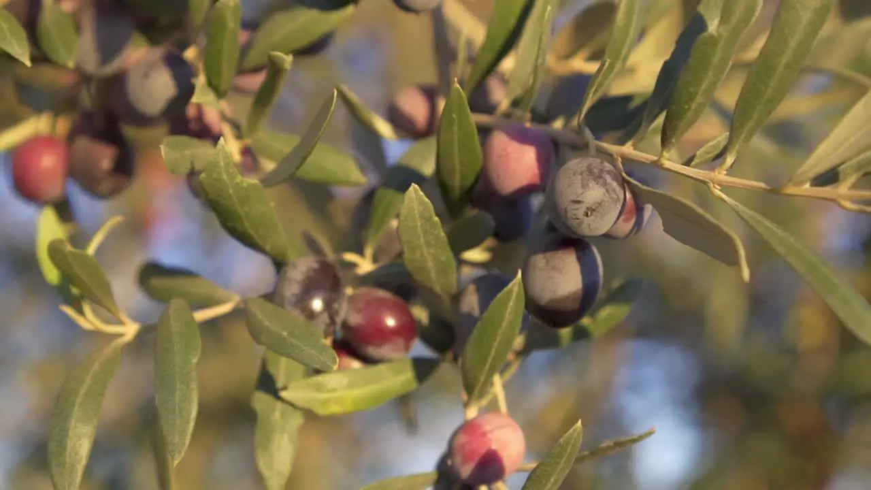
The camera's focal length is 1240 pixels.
Q: How far into the scene is the narrow leaf at 177,375, counting from the camera? (Unit: inches) No need to be exact.
A: 10 inches
Q: The narrow leaf at 177,375 less wide than 0.73 inches? (Y/N)
A: Y
